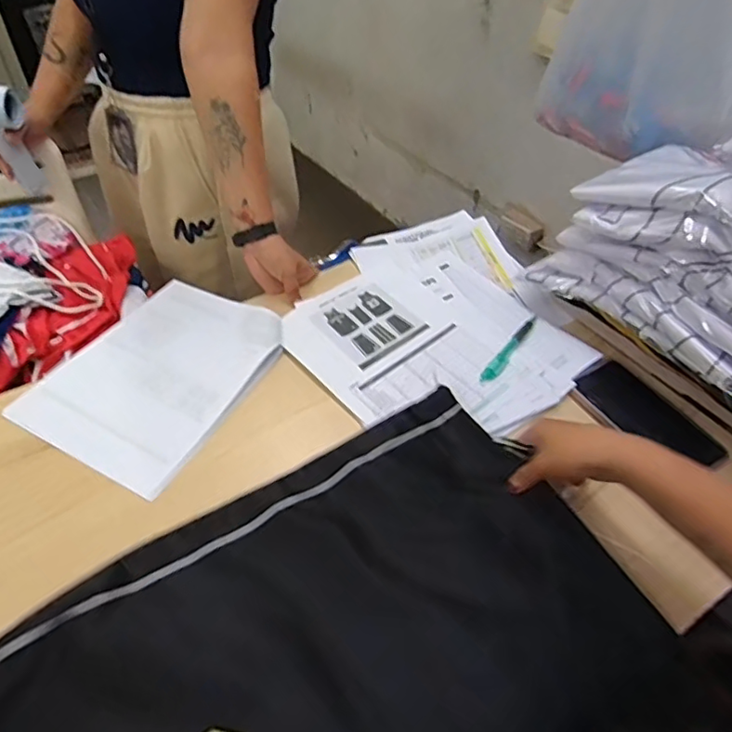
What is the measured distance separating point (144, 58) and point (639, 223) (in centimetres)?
70.0

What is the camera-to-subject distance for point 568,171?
1475 millimetres

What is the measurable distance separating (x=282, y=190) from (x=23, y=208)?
0.419 m

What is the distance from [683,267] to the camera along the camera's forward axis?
0.599 m

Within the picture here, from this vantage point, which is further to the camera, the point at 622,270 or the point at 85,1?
the point at 85,1

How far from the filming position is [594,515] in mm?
572

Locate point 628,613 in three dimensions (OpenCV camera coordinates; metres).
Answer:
(0.227, 0.214, 0.499)

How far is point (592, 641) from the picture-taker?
1.587ft

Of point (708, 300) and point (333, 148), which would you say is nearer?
point (708, 300)

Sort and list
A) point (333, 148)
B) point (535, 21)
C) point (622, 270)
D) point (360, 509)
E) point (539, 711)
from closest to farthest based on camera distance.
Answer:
point (539, 711) < point (360, 509) < point (622, 270) < point (535, 21) < point (333, 148)

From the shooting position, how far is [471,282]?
80.8 centimetres

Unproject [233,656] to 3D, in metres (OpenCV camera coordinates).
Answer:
(-0.109, 0.240, 0.476)

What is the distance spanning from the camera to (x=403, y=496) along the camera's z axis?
0.570 m

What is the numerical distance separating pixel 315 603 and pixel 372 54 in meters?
1.984

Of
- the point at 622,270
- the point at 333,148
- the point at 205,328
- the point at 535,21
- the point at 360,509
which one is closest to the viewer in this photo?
the point at 360,509

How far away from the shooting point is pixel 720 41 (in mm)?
702

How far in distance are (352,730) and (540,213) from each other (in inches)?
58.57

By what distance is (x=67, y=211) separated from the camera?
3.071 feet

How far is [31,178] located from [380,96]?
4.827ft

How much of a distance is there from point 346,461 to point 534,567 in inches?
8.20

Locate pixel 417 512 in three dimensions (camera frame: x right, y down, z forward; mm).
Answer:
(50, 141, 556)

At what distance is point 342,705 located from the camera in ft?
1.491
